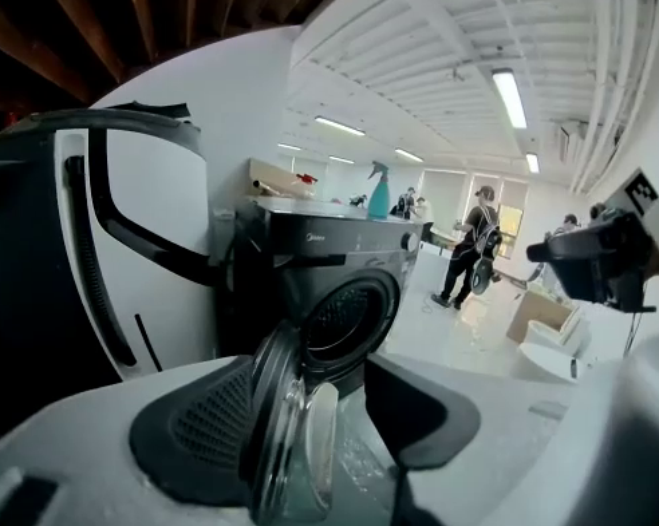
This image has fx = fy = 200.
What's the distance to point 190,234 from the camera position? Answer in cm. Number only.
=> 45.1
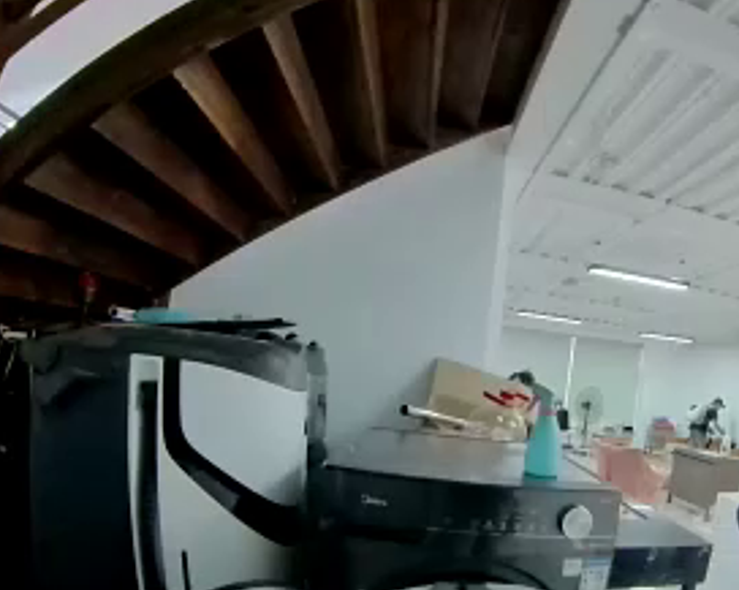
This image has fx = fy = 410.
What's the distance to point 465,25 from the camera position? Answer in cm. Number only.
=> 155.9
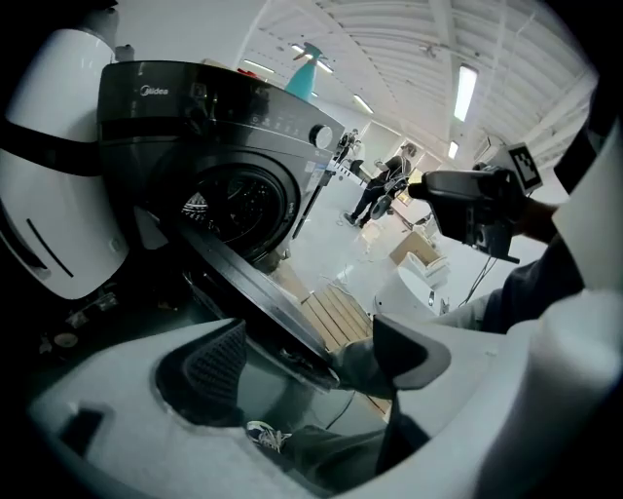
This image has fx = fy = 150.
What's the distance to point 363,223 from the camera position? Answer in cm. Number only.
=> 272.7
